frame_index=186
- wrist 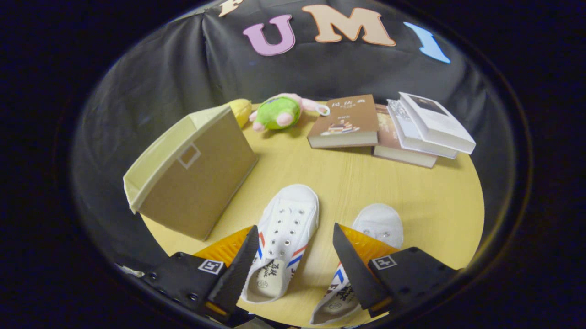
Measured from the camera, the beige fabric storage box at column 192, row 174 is 21.3 cm away.
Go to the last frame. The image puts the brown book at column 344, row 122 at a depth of 33.4 cm.
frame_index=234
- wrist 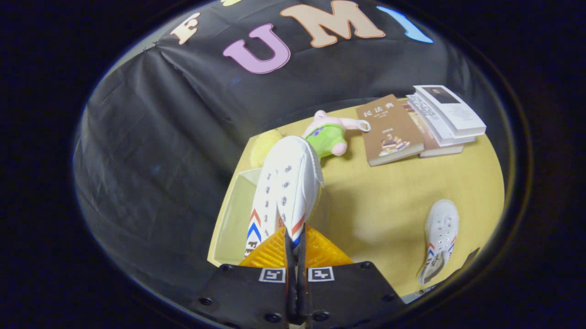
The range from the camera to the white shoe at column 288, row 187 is 14.5 cm.
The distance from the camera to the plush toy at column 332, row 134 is 39.7 cm.
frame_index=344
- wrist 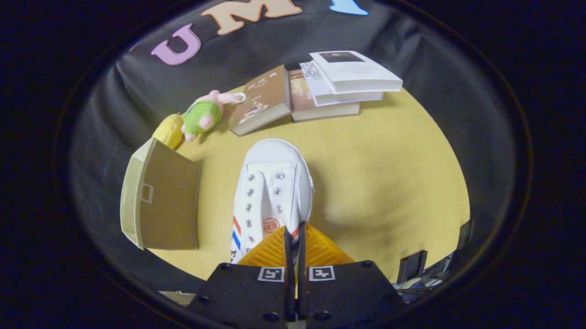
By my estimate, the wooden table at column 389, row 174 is 25.3 cm from the camera.
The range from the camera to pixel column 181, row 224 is 25.0 cm.
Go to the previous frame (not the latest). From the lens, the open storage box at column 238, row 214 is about 35.1 cm away.
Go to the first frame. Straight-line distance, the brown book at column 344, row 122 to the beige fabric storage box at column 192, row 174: 34.7 cm.
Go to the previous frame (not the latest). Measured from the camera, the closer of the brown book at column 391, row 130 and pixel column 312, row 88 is the brown book at column 391, row 130.
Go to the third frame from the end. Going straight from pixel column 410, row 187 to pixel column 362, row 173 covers 11.1 cm.
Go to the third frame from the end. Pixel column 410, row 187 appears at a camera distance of 23.7 cm.
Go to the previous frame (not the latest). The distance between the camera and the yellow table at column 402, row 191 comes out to 30.5 cm.
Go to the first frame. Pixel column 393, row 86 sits 46.3 cm from the camera.
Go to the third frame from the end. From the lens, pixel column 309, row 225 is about 19.8 cm away.
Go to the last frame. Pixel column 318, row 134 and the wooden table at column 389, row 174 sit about 17.9 cm from each other.
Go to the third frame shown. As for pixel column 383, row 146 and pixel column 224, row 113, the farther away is pixel column 224, row 113.
